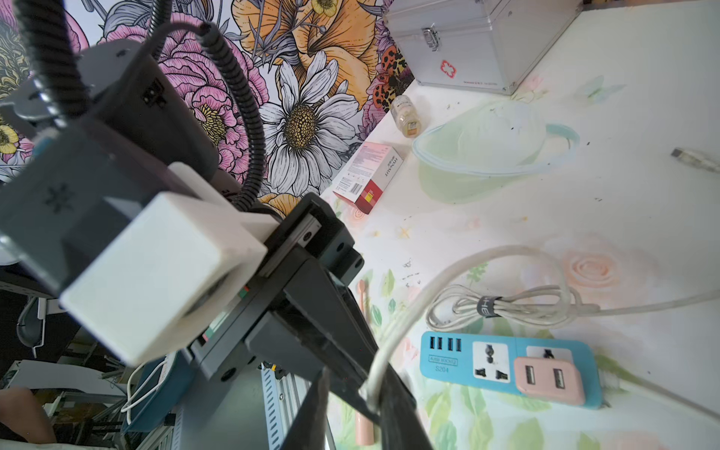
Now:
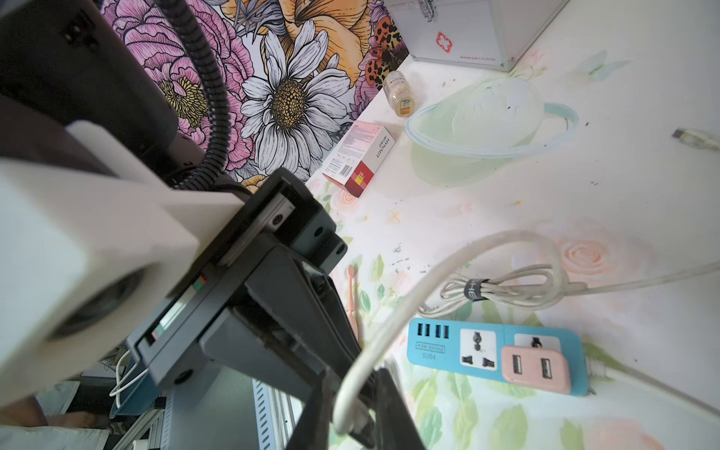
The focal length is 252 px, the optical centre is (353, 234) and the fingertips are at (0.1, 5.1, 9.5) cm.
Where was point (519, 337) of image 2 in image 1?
[532, 349]
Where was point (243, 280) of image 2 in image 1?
[281, 287]
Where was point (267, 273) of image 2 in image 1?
[303, 281]
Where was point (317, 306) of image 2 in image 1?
[344, 309]
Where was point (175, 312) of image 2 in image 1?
[222, 317]
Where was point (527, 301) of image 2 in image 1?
[540, 320]
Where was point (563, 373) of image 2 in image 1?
[576, 383]
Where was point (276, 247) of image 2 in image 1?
[308, 259]
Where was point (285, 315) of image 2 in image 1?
[318, 317]
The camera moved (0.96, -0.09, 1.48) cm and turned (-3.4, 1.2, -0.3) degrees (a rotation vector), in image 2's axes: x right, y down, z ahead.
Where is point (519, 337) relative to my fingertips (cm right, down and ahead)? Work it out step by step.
In image 1: (532, 349)
Lens distortion: small
With the camera's turn undone = (532, 349) rotated by (3.4, -1.2, 0.3) degrees = (519, 331)
Disparity in y = 331 - 337 = -6 px, too small to triangulate
Depth by eye ≈ 24.2 cm
Right of the camera ≈ 16.0 cm
Down from the camera ≈ 9.2 cm
Offset = (right, down, depth) - fingertips = (16.0, 9.2, 24.2) - (0.1, 5.1, 9.5) = (15.9, 4.1, 14.7) cm
Is that point where the fingertips would close? no
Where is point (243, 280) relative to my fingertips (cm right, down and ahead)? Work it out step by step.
In image 1: (281, 287)
Lens distortion: small
With the camera's turn undone = (281, 287) rotated by (3.4, -1.2, 0.3) degrees = (276, 271)
Disparity in x = 276 - 243 = 33 px
Pixels from centre = 276 - 353 = -77 px
Depth = (focal length * move right - pixels from centre * move ahead) / disparity = (252 * 0.96 - (-77) * 1.48) / 33 = (241.92 - (-113.96)) / 33 = 355.88 / 33 = 10.8 cm
Right of the camera ≈ -4.7 cm
Down from the camera ≈ 1.8 cm
Offset = (right, down, depth) - fingertips = (-4.7, 1.8, 10.8) - (0.1, 5.1, 9.5) = (-4.8, -3.3, 1.3) cm
Is that point where the fingertips would close? no
